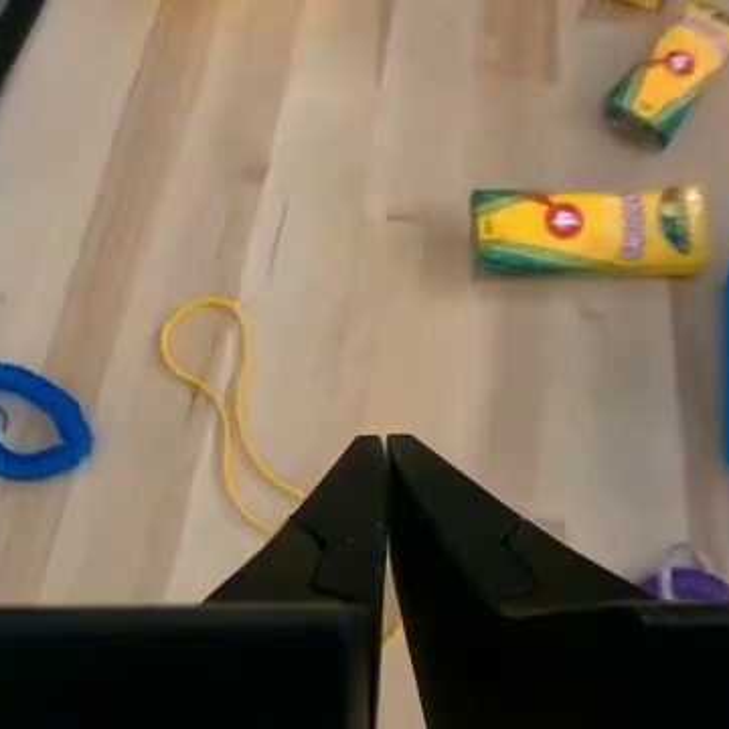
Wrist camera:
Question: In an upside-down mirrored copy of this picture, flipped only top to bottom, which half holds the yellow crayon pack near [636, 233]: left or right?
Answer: right

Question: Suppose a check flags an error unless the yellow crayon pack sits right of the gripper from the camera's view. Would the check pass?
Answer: yes

